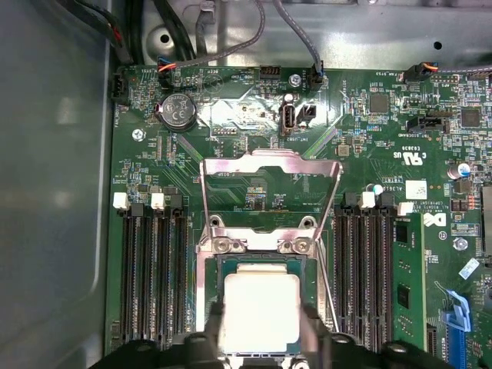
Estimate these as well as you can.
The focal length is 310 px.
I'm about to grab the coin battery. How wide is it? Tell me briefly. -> 2.3cm wide.
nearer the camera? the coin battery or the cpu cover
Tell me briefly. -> That would be the cpu cover.
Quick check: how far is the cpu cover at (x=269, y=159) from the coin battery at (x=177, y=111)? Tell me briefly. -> Estimated: 7.9cm.
